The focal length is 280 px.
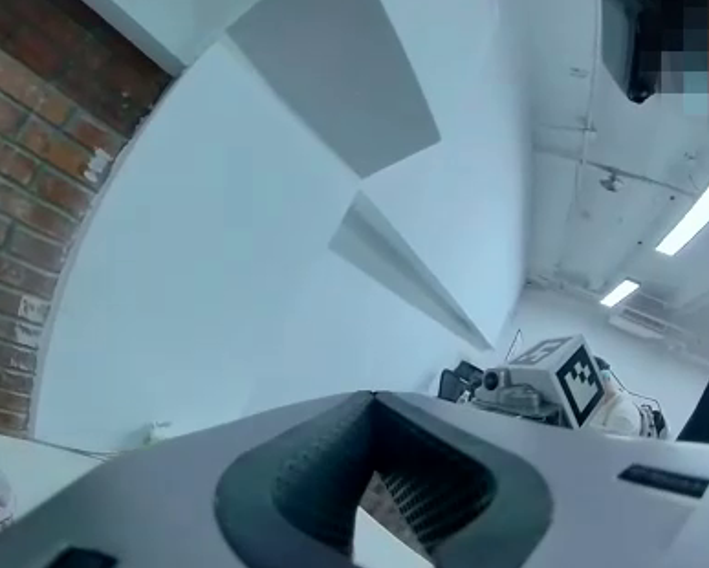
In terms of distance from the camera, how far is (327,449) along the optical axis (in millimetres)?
80

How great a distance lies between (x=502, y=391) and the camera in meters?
0.230

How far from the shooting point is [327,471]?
7.9 centimetres

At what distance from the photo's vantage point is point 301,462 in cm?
7.0

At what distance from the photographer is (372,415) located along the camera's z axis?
0.098 metres

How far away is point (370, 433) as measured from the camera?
0.323 feet

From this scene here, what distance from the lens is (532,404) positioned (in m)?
0.194

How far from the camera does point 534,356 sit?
230mm

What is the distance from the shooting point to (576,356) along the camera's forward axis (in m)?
0.192
